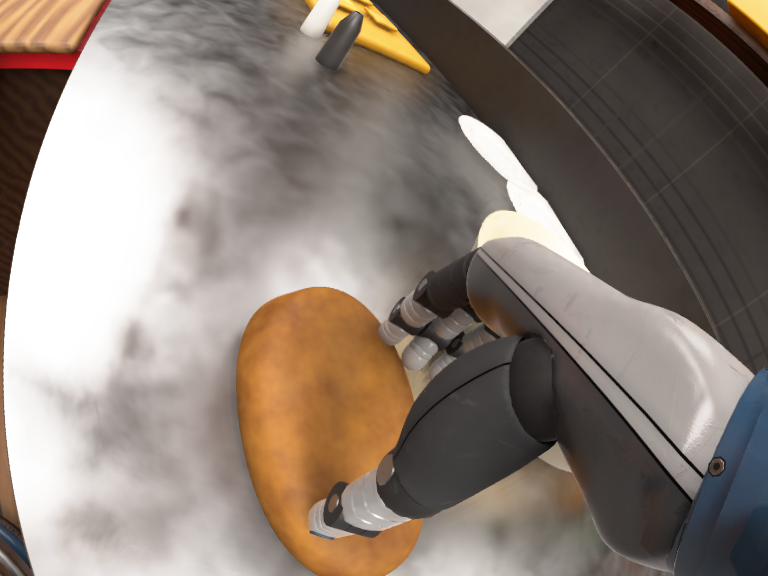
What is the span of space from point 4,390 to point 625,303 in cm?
31.1

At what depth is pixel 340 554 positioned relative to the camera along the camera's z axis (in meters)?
0.181

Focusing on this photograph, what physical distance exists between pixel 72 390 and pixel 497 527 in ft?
1.210

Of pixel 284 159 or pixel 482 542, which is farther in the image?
pixel 284 159

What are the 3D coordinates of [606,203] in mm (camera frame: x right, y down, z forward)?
(505, -192, 743)

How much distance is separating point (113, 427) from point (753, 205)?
2002mm

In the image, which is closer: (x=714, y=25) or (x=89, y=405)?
(x=89, y=405)

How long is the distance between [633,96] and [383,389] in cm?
199.0

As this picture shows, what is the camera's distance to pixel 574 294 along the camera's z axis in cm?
9.8

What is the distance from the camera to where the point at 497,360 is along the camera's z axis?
0.101 m

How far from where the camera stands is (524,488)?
34.7 centimetres

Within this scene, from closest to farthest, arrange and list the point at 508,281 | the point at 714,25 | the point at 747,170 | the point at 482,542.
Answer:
the point at 508,281 → the point at 482,542 → the point at 714,25 → the point at 747,170

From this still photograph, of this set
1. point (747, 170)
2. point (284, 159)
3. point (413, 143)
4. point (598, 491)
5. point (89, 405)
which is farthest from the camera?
point (747, 170)

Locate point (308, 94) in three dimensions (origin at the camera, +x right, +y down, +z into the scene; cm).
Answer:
(-11.7, -30.1, 52.8)

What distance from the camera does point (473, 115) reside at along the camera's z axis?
990 millimetres

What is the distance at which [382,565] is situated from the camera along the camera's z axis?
0.191 meters

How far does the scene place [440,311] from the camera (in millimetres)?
227

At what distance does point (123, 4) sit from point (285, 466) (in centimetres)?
72.3

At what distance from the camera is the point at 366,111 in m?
0.602

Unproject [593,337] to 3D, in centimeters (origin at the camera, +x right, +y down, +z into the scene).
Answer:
(5.2, 1.2, 8.3)

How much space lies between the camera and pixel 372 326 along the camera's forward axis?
274mm

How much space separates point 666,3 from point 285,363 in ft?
7.651
